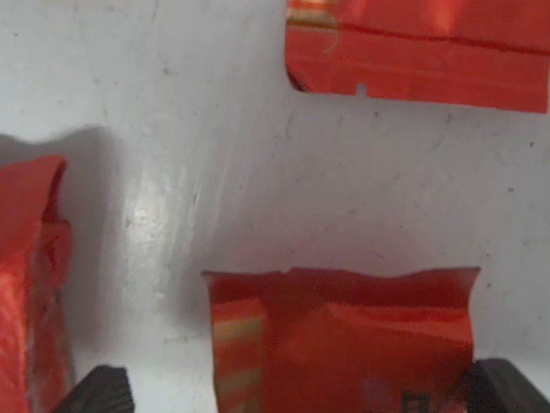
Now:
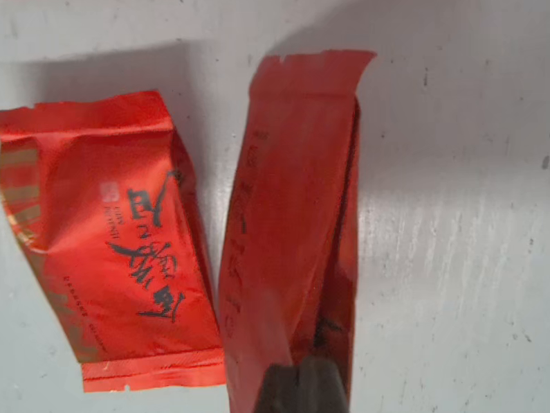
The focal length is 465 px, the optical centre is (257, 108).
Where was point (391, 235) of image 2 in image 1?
out of view
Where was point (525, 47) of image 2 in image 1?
out of view
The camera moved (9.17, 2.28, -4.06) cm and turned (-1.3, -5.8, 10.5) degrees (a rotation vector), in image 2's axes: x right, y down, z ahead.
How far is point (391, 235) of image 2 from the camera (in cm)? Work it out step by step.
In image 1: out of view, so can't triangulate
Estimated depth: about 14.9 cm
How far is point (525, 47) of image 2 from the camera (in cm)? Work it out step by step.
In image 1: out of view, so can't triangulate
Estimated depth: about 13.2 cm
